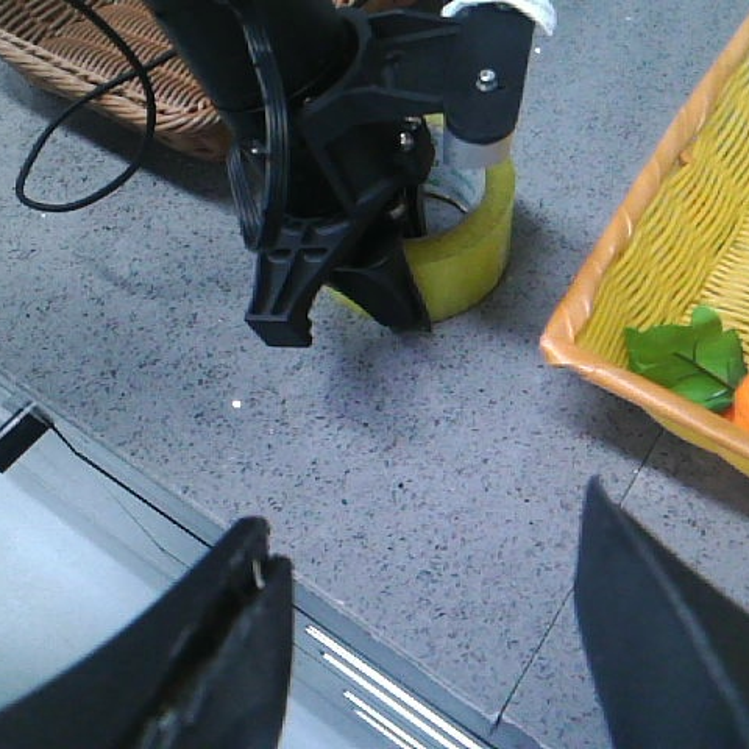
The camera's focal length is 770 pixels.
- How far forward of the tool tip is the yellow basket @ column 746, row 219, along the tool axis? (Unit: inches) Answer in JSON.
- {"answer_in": 12.6}
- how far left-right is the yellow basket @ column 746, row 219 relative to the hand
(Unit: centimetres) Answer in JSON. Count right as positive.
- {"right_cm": 17.4}
